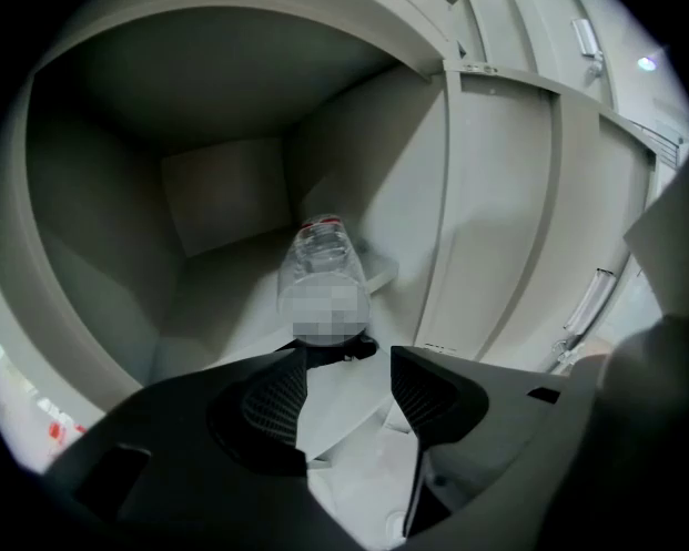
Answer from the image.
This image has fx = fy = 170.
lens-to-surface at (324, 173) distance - 0.271 m
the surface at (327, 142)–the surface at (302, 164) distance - 0.109 m
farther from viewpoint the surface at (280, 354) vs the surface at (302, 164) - The surface at (302, 164)
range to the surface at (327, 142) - 0.236 m
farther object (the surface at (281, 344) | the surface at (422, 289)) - The surface at (422, 289)
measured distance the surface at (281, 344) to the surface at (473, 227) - 0.207 m
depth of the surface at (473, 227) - 0.131 m
